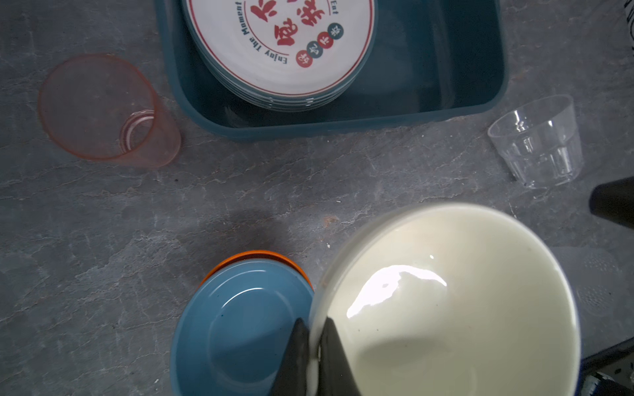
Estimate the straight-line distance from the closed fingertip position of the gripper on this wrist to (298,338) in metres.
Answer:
0.02

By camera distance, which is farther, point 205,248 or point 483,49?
point 483,49

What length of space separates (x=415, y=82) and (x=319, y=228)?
0.23 metres

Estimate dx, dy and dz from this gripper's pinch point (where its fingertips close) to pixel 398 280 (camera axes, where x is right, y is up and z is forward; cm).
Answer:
(4.7, 1.1, 2.6)

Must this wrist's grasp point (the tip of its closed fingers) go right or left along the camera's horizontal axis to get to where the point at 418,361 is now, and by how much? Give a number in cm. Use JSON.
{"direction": "right", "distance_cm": 5.8}

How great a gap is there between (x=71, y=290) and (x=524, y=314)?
1.177 ft

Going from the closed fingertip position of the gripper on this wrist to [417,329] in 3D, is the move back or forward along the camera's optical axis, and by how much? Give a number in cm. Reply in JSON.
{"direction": "forward", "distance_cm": 2.9}

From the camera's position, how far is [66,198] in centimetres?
22.0

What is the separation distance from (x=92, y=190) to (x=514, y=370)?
0.35 metres

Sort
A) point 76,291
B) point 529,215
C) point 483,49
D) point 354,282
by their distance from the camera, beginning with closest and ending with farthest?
point 354,282, point 76,291, point 483,49, point 529,215

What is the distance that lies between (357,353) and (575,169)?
0.36 m

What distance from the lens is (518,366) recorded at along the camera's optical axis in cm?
10.6

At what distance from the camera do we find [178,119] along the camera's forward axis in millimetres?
244

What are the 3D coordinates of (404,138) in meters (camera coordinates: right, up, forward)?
(0.122, 0.081, 0.302)

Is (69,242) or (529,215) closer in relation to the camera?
(69,242)

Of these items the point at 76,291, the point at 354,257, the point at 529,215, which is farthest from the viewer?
the point at 529,215

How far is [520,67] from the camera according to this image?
1.157 ft

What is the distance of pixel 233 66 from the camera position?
0.22 metres

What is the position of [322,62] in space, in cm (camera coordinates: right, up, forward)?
(0.9, 14.6, 24.7)

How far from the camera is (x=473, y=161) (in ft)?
1.07

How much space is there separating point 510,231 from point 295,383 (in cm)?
10.0

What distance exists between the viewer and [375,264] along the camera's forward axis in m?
0.12

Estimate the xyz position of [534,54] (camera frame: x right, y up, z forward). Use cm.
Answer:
(35.8, 22.4, 36.0)

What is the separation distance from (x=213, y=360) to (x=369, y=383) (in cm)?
13.9

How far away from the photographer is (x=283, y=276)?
20.3cm

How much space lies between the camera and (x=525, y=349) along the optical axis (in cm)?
10.4

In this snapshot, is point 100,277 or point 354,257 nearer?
point 354,257
